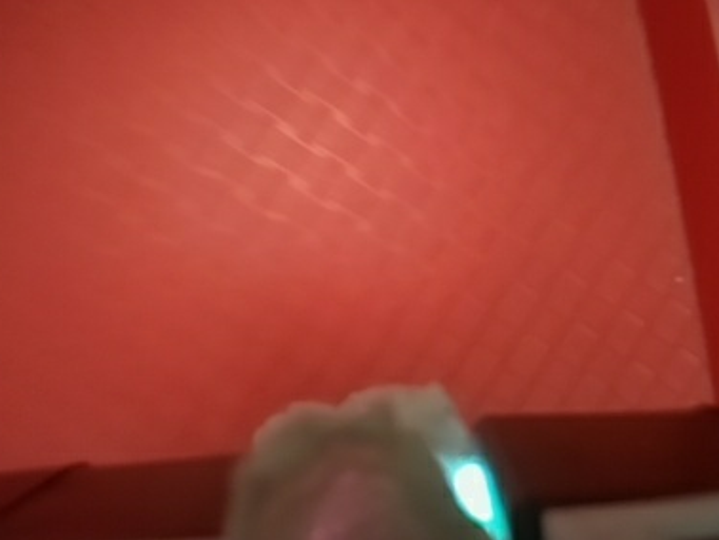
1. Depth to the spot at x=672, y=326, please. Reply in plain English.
Somewhere near 147 mm.
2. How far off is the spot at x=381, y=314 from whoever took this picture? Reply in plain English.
143 mm or so.
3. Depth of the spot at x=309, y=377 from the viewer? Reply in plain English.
It's roughly 142 mm from the lens.
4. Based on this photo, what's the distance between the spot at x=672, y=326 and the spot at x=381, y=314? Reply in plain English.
I get 71 mm.
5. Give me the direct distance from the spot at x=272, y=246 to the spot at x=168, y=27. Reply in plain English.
About 53 mm.
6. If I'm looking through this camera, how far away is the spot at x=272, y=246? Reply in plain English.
Around 140 mm.
